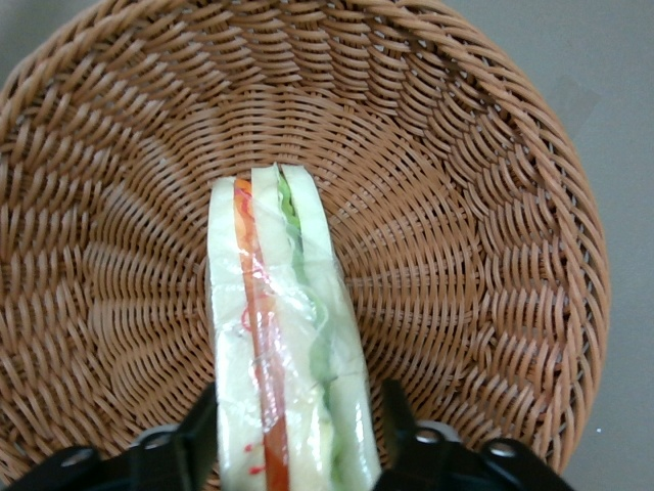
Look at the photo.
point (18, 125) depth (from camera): 0.179m
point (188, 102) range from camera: 0.207m
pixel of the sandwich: (281, 327)
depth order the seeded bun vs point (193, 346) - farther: no seeded bun in view
